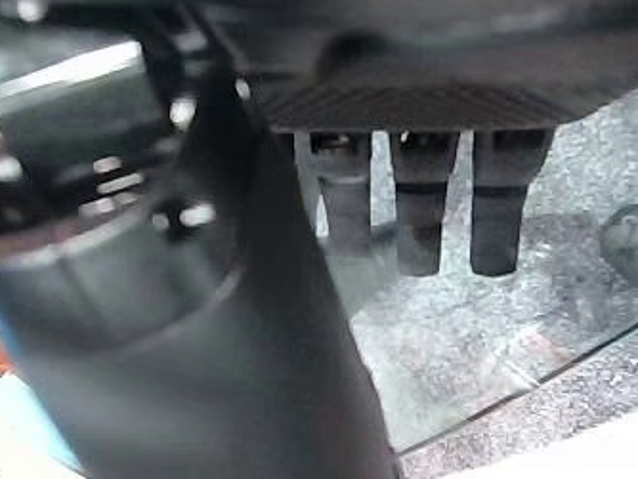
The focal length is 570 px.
1. Okay, the point at (386, 124) versus the point at (111, 100): which one's closer to the camera?
point at (111, 100)
2. i need the depth for the point at (430, 90)
Measure in mm. A rough figure will do. Number only.
68
3. Distance, the point at (386, 124) to the point at (430, 90) in mm? A rough figure will do. Number only.
14
4. Let me know the depth of the point at (575, 115). Measure in mm. A rough figure will do. Number only.
77
